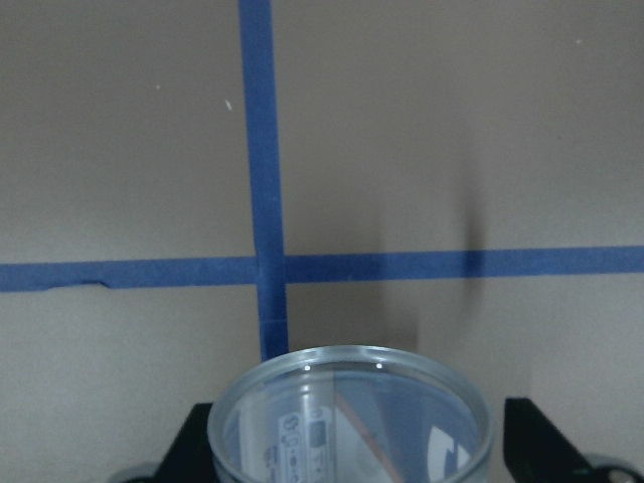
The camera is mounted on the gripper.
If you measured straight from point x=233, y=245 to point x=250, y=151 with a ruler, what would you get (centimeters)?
3.2 centimeters

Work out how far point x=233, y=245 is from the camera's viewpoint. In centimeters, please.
15.9 centimeters

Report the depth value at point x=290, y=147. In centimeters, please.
15.3 centimeters

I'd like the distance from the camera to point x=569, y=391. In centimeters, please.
17.5 centimeters

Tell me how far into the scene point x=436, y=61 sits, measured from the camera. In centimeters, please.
14.9 centimeters

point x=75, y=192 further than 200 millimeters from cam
no

